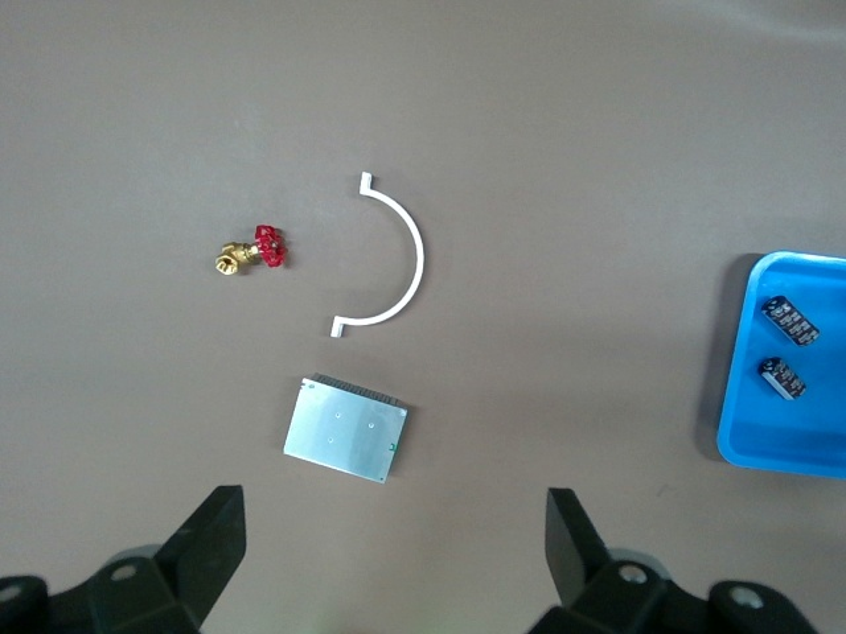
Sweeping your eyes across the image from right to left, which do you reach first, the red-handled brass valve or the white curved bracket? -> the white curved bracket
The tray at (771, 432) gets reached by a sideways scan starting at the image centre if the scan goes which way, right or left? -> right
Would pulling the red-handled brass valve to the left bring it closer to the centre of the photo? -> no
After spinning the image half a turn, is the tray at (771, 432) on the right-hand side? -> no
